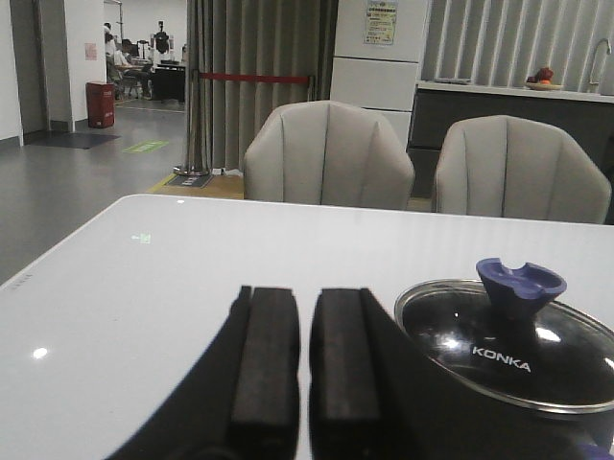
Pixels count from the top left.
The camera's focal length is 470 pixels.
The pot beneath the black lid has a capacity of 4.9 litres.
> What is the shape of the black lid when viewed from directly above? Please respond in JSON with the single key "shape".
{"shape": "round"}
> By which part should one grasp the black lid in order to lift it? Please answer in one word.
Knob
> Is the point at 353,223 at a shallower depth than the point at 24,404?
no
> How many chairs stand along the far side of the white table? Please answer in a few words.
Two chairs.
> Looking at this photo, what's the depth of the lid at 518,350?
about 316 mm
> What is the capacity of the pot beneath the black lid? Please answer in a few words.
4.9 litres.
